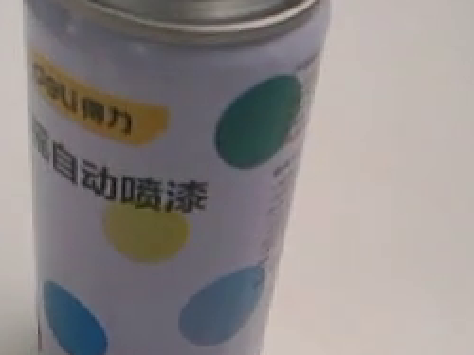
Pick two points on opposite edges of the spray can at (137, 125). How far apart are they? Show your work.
Physical size ≈ 5.4 cm
Opposite edges: (31, 125), (306, 125)
Size in the image = 306 − 31 = 275 px
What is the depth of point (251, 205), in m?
0.187
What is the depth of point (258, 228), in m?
0.195
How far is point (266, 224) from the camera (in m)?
0.196
